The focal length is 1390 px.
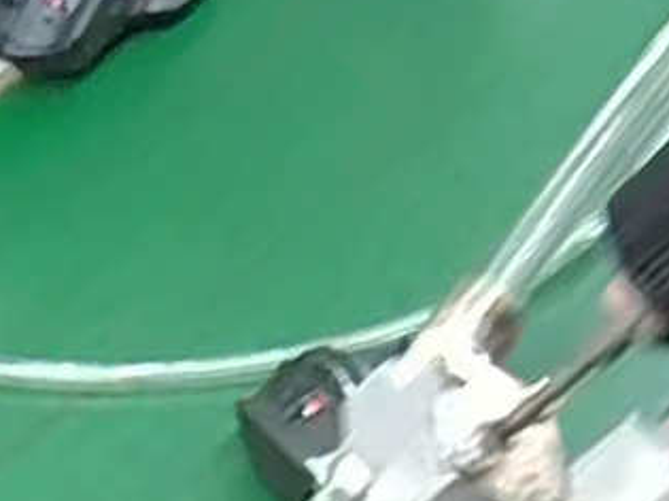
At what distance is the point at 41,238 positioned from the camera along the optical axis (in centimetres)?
64.8

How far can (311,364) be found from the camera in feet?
1.31

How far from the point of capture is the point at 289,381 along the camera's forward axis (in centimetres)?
39.8

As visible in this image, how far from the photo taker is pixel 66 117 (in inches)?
25.18

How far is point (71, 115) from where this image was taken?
640 millimetres

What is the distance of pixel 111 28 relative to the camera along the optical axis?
19.95 inches

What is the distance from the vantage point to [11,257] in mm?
643
